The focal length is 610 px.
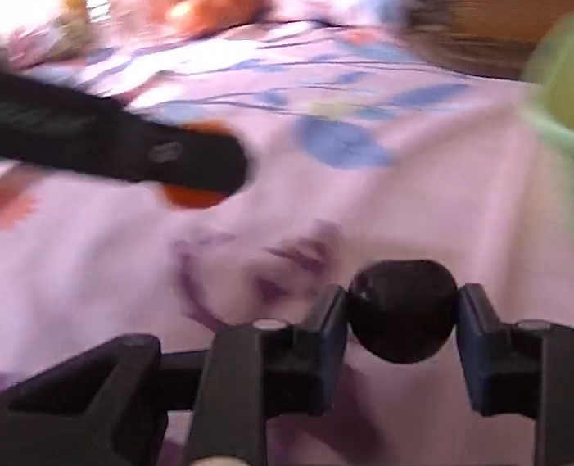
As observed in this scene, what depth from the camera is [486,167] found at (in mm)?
260

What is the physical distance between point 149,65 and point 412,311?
1.066 feet

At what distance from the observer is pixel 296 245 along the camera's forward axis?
0.764ft

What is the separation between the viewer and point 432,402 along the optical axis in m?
0.166

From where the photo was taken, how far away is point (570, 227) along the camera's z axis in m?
0.210

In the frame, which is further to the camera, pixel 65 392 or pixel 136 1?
pixel 136 1

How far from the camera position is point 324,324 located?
0.118m

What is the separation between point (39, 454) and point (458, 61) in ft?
1.218

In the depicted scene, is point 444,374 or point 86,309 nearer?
point 444,374

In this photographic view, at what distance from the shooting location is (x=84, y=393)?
0.082m

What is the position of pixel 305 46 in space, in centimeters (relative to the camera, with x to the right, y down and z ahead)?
(1.2, -13.4, 42.8)

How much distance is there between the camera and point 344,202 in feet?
0.823

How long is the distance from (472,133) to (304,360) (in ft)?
0.694

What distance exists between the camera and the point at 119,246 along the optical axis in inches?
9.65

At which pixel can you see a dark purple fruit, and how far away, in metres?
(404,308), 0.141 metres

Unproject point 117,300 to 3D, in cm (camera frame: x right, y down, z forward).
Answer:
(-6.3, 2.5, 22.0)

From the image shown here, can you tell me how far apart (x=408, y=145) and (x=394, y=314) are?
15.5 centimetres

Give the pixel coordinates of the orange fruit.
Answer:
(196, 196)

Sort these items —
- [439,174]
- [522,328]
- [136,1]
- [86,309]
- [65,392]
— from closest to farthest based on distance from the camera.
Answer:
[65,392], [522,328], [86,309], [439,174], [136,1]
